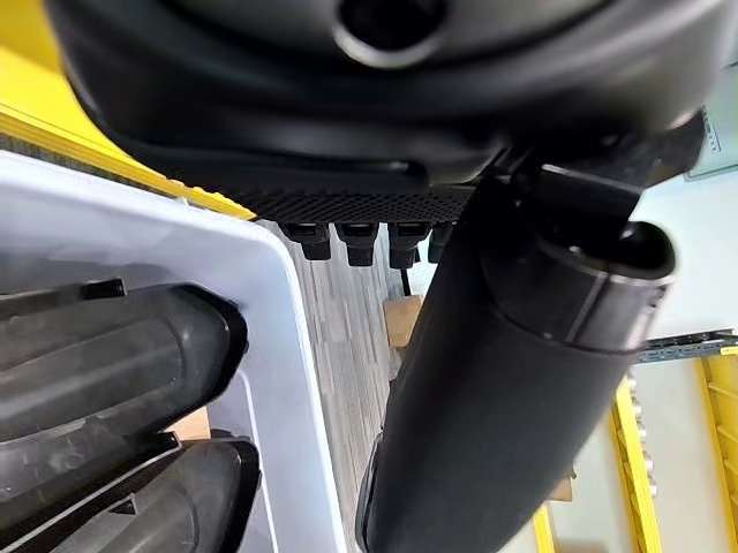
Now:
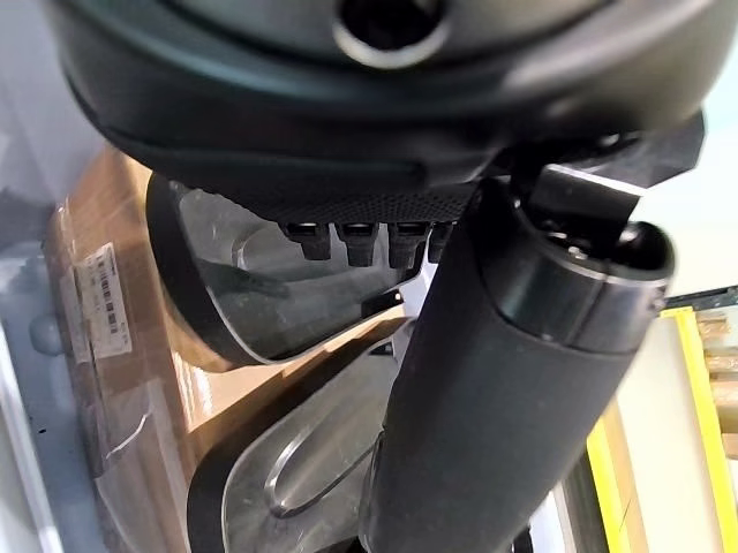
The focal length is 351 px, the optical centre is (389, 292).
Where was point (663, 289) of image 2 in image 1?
on the gripper
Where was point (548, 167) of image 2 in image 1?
on the gripper
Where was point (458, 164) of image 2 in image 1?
on the gripper
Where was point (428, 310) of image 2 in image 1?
on the gripper
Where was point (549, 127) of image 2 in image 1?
on the gripper
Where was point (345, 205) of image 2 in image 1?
on the gripper
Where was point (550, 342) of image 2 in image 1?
on the gripper
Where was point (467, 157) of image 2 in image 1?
on the gripper
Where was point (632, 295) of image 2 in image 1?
on the gripper
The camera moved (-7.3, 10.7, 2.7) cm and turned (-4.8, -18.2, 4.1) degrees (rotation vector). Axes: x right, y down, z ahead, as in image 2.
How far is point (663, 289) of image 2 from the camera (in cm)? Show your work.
Same point in image 1: it moves with the camera, so can't triangulate
Depth by eye ≈ 5.4 cm
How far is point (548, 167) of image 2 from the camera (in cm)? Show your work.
Same point in image 1: it moves with the camera, so can't triangulate
Depth by eye ≈ 5.1 cm
